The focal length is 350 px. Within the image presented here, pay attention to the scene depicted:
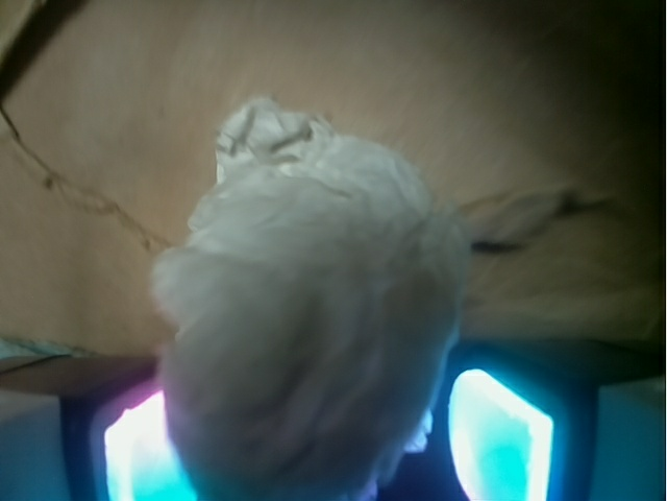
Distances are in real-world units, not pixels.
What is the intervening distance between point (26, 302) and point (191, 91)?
0.066 meters

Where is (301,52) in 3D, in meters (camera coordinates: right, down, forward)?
(-0.003, -0.042, 0.070)

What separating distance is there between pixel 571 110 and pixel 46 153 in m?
0.117

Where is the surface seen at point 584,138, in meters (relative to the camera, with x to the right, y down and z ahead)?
(0.054, -0.024, 0.065)

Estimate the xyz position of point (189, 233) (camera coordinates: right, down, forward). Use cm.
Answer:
(-2.9, -0.5, 7.7)

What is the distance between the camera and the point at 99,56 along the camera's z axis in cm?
7.4

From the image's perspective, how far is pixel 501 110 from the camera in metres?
0.067

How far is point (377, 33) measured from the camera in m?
0.068

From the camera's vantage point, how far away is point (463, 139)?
69mm

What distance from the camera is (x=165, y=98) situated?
0.243 ft

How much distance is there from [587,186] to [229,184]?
73mm

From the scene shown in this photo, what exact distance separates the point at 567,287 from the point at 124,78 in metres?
0.105

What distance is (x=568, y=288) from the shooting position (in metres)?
0.067

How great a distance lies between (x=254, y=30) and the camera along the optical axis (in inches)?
2.78

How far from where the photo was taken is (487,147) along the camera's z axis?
6.9 cm

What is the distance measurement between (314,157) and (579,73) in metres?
0.056

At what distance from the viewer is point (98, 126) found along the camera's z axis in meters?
0.076

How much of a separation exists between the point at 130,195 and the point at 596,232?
0.100m
